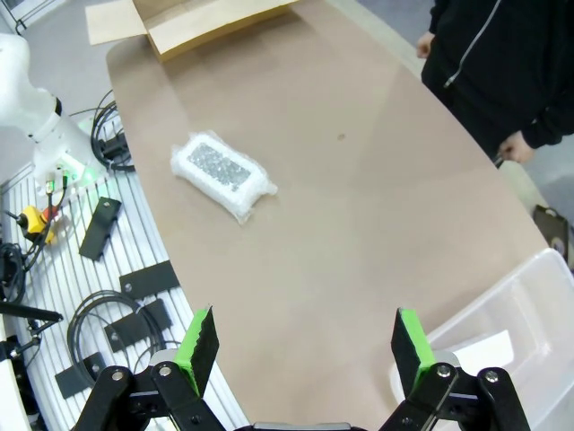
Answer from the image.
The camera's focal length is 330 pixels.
Operator: Please tell me the depth of the point at x=313, y=124 as seen from the camera.
Robot: ~58.2 cm
Operator: The point at x=124, y=22 or the point at x=329, y=402: which one is nearer the camera?
Robot: the point at x=329, y=402
Operator: Tell me the distance from the camera to the point at x=239, y=31.
Robot: ~71.8 cm
Operator: Which one's nearer, the point at x=315, y=380 or the point at x=530, y=129?
Robot: the point at x=315, y=380
